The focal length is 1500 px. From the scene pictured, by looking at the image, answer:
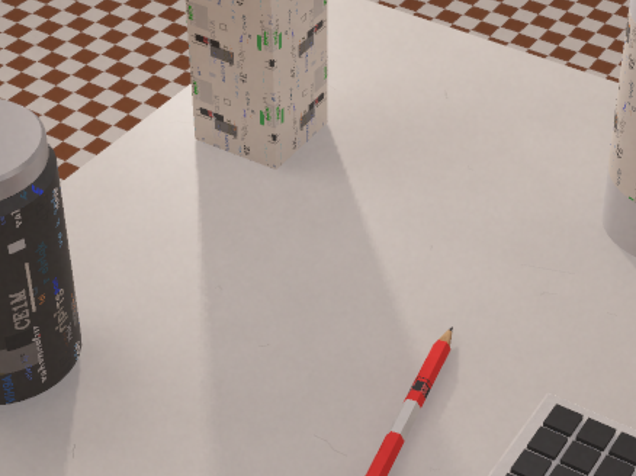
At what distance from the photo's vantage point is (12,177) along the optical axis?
744 mm

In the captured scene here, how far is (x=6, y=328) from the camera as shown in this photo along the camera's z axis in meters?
0.792

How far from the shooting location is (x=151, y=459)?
801 millimetres

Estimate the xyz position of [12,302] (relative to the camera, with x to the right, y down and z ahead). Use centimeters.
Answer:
(-15.7, 3.3, 78.3)

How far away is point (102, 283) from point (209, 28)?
6.97 inches

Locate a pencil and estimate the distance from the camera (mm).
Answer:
(400, 430), 801 mm

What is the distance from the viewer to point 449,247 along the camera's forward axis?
3.057 feet

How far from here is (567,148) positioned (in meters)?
1.011

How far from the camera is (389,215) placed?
957mm

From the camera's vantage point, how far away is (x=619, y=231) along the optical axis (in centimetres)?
92.4

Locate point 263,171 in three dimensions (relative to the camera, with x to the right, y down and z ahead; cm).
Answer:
(-3.6, -4.4, 99.3)

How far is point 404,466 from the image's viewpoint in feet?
2.606
